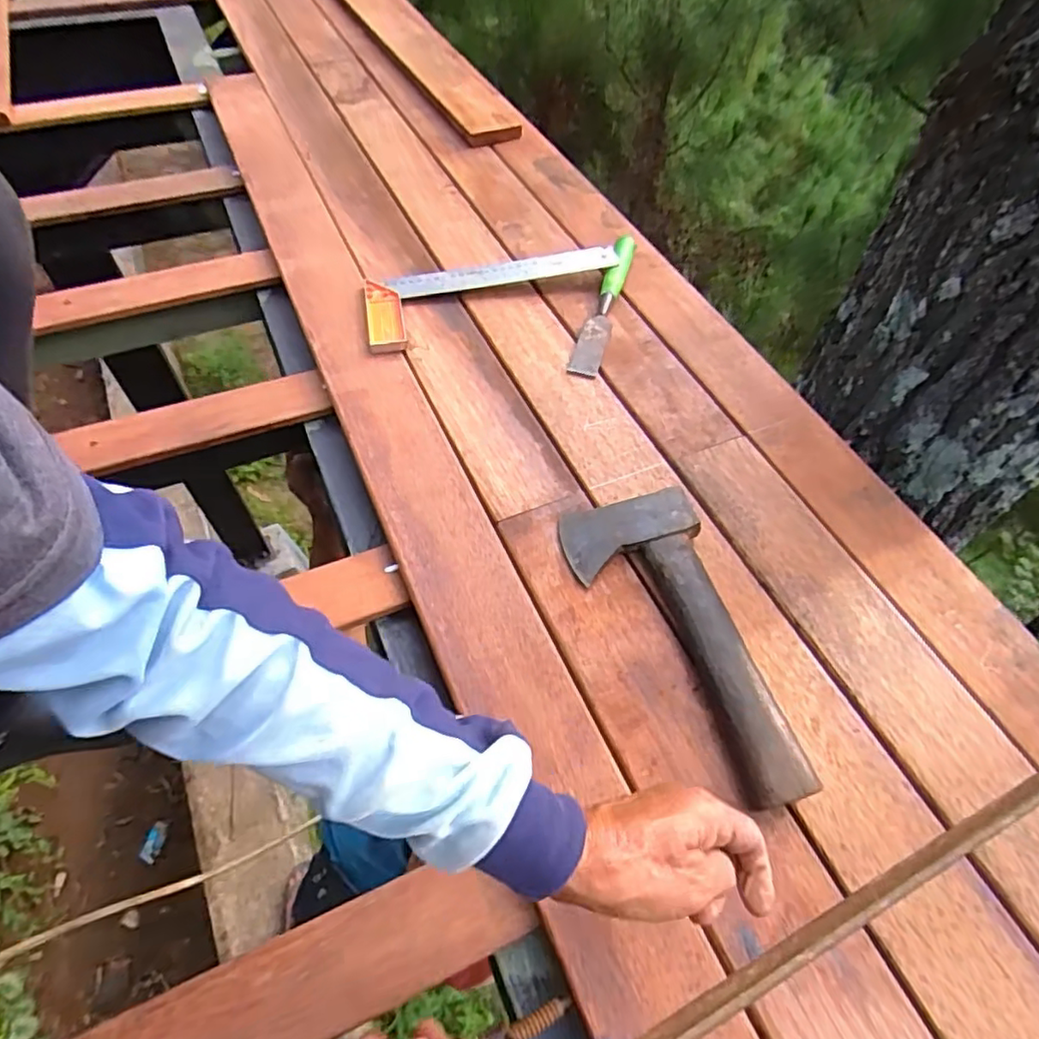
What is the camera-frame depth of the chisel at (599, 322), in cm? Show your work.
Edge pixels: (627, 235), (580, 376)
True size parallel to the image plane: about 17.2 cm
Size in the image = sqrt((627 - 580)^2 + (376 - 235)^2) = 149 px
Focal length: about 620 px
Distance = focal length * true size / size in the image = 620 * 17.2 / 149 = 71.6 cm
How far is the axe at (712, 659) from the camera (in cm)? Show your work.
Edge pixels: (615, 503), (757, 809)
True size parallel to the image plane: about 26.3 cm
Size in the image = sqrt((757 - 615)^2 + (809 - 503)^2) = 337 px
Distance = focal length * true size / size in the image = 620 * 26.3 / 337 = 48.4 cm
